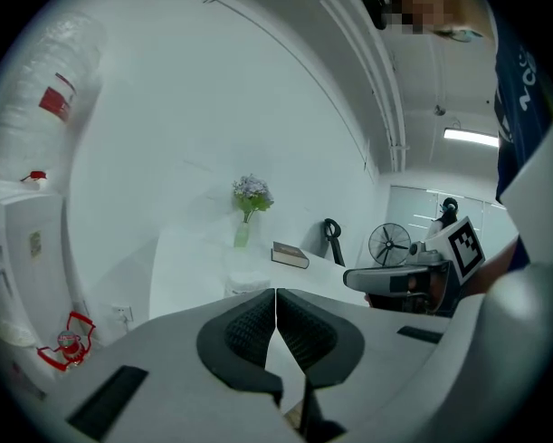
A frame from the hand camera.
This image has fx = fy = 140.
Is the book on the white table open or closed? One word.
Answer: Closed
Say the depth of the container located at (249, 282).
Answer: ~0.193 m.
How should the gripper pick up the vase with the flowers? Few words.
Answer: Grip the vase body gently, keep it upright.
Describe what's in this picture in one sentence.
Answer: A fisheye view past black gripper fingers shows a white table with flowers in a vase and a book, a water dispenser on the left, and a fan and part of a person holding a device with a square marker on the right.
